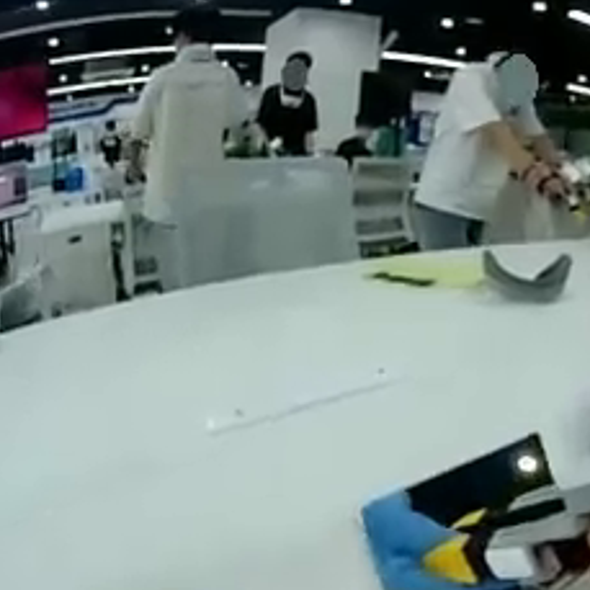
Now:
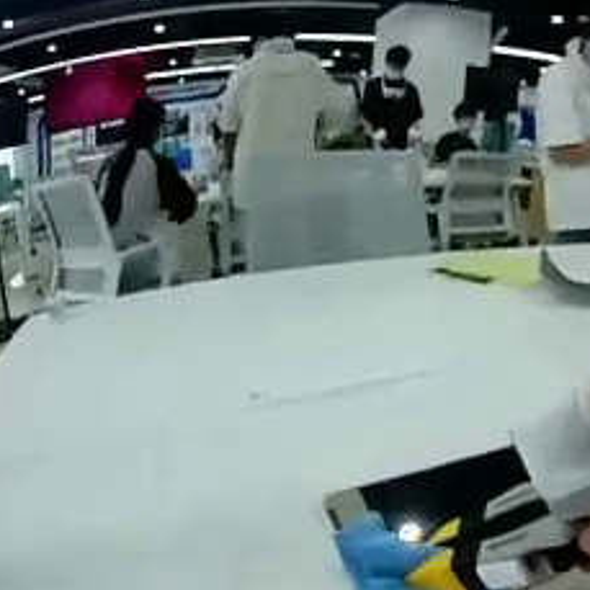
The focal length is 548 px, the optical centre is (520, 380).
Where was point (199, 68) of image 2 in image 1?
[88, 83]
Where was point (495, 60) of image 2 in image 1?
[386, 66]
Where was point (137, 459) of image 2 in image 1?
[126, 494]
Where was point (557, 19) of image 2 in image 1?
[447, 22]
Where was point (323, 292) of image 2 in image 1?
[267, 303]
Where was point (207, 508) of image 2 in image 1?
[228, 539]
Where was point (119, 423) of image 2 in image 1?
[91, 456]
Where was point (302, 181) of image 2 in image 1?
[222, 192]
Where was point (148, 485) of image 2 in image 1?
[149, 522]
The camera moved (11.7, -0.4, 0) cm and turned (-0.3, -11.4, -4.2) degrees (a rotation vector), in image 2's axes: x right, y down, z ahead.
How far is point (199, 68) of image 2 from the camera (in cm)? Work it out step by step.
Match in image 1: (88, 83)
Lens distortion: too large to triangulate
Depth by eye ≈ 488.1 cm
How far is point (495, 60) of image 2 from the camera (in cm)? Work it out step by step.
Match in image 1: (386, 66)
Lens distortion: too large to triangulate
Depth by eye ≈ 540.2 cm
